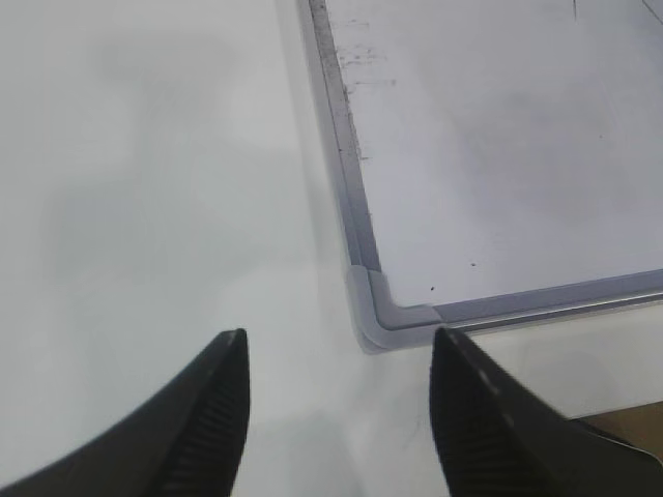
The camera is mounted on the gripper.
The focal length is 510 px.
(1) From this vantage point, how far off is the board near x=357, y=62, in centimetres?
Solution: 32 cm
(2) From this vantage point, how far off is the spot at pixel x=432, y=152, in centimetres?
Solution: 31 cm
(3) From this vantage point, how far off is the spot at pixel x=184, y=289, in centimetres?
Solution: 28 cm
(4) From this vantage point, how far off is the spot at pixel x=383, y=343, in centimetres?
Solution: 26 cm
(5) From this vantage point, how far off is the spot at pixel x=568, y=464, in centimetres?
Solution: 7 cm
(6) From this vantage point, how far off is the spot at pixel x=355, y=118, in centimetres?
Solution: 31 cm
